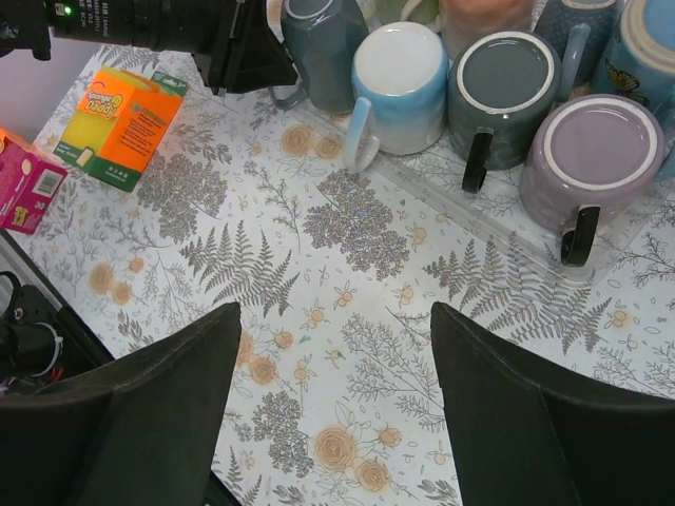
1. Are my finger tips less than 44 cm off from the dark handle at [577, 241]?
yes
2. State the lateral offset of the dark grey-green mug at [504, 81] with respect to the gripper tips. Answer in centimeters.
Looks like 12.9 cm right.
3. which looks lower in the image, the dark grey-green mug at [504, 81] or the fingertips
The fingertips are lower in the image.
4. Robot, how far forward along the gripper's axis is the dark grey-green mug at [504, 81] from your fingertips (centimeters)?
22.7 cm along the approach axis.
